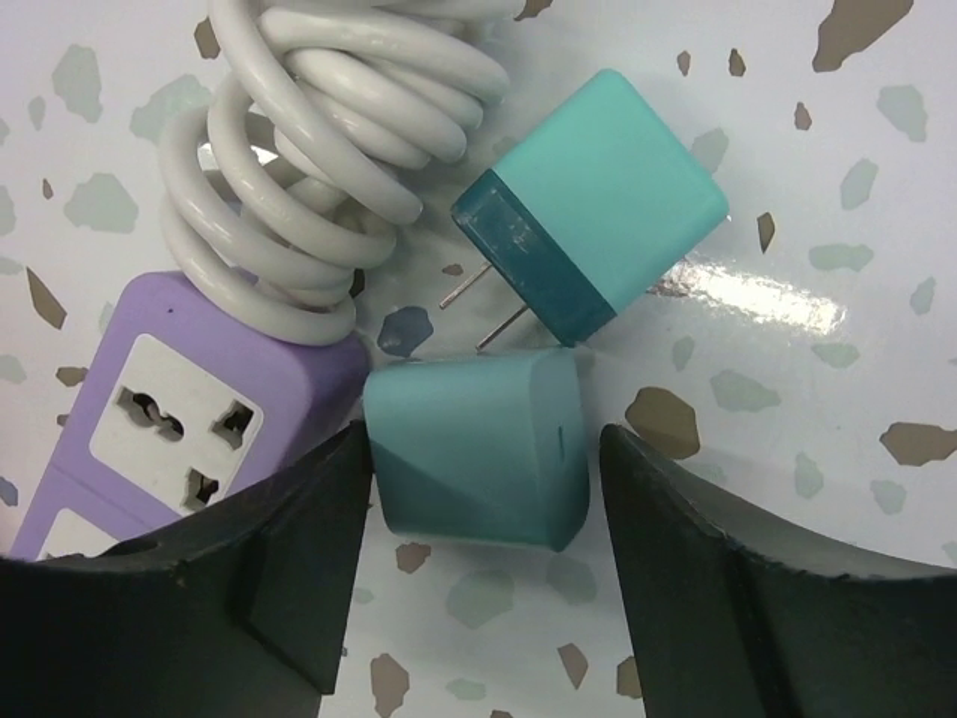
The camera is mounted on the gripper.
open gripper how much for the teal plug @ column 480, row 456?
Answer: 0.050 meters
From this vantage point, how far off is the teal plug @ column 480, row 456?
Answer: 0.127 meters
For this image, determine the depth of the purple power strip @ column 304, row 389.
Answer: 0.123 meters
